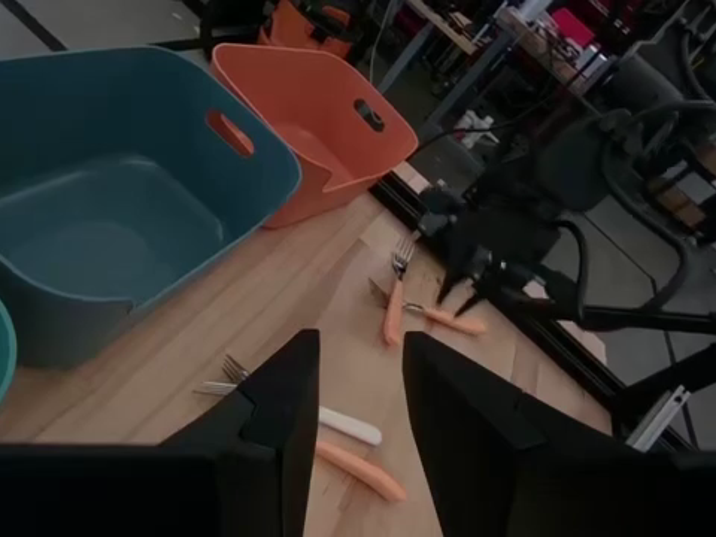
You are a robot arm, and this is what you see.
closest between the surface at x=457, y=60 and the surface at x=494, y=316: The surface at x=494, y=316.
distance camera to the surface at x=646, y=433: 27.4 inches.
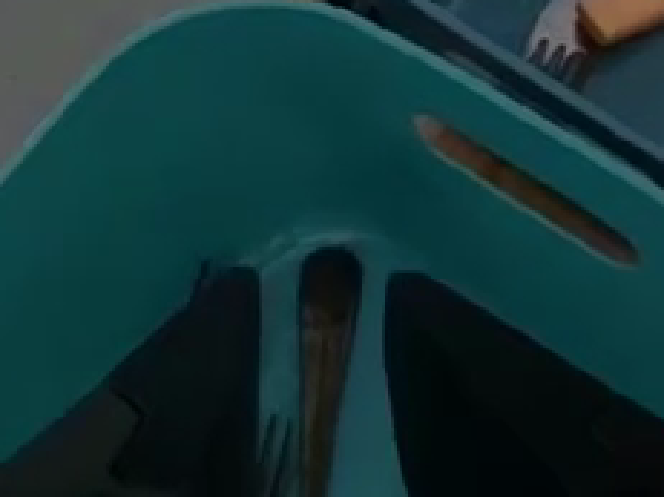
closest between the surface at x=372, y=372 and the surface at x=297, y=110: The surface at x=297, y=110.
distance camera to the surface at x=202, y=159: 10.3 inches.
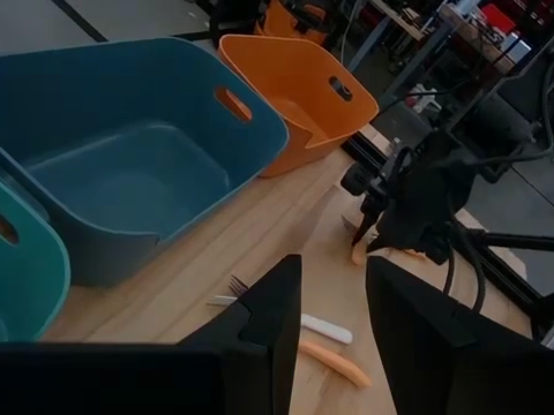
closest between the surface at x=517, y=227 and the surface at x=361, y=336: The surface at x=361, y=336.
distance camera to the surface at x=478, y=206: 108.1 inches.
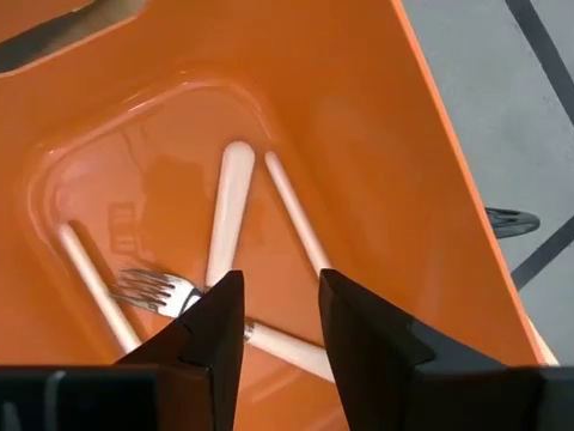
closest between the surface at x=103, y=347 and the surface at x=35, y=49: The surface at x=35, y=49.
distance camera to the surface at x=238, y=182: 9.0 inches.
